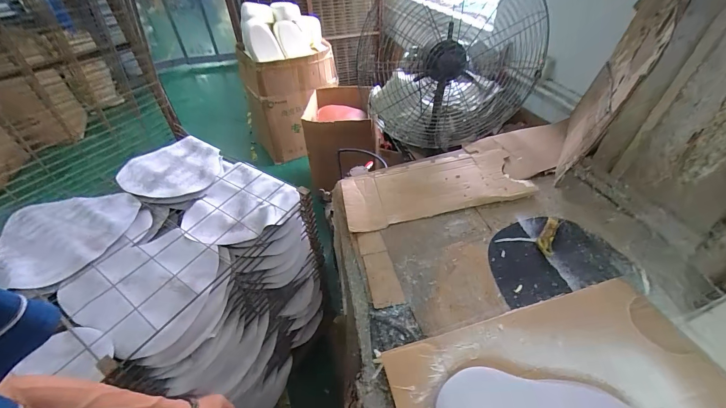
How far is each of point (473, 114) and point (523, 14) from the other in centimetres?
38.8

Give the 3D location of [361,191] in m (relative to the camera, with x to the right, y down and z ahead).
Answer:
(-0.007, -0.043, 1.068)

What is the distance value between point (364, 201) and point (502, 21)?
82.6 cm

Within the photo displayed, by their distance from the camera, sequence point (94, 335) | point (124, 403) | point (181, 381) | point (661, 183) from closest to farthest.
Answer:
point (124, 403) < point (94, 335) < point (181, 381) < point (661, 183)

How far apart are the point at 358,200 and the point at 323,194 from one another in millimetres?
532

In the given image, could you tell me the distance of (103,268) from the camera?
2.537 feet

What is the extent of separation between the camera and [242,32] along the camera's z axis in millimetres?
2190

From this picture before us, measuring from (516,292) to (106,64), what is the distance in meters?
1.328

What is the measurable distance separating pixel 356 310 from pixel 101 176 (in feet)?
3.228

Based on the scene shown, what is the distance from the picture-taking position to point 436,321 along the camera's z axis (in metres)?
0.728

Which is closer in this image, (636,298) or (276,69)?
(636,298)

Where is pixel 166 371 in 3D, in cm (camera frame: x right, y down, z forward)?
(-43.9, 37.4, 68.7)

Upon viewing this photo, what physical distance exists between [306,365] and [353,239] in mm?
760

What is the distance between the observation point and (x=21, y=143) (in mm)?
858

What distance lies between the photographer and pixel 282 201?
950 mm

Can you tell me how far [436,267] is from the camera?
0.821m

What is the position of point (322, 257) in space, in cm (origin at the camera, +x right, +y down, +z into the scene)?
(-15.5, 20.5, 116.7)

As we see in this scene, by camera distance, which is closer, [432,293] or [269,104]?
[432,293]

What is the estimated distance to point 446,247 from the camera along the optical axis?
0.860m

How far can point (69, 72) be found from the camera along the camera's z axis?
0.886 m

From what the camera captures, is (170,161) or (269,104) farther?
(269,104)

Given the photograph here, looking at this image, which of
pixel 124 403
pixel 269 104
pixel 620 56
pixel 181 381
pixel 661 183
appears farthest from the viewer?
pixel 269 104

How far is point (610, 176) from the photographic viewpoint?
0.953 meters
